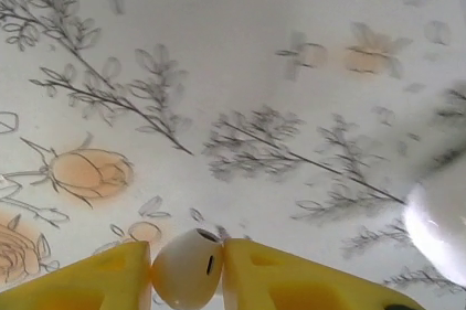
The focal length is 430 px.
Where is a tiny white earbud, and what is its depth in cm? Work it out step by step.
Pixel: (187, 267)
Opposite edges: (162, 298), (220, 240)
Span in the image = √((220 - 162)² + (298 - 240)²) = 82 px
Real span ≈ 1.8 cm
Distance from the camera = focal length × real span / span in the image = 430 × 1.8 / 82 = 9.4 cm
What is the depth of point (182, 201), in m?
0.114
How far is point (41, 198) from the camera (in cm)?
10.5
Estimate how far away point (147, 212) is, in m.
0.114
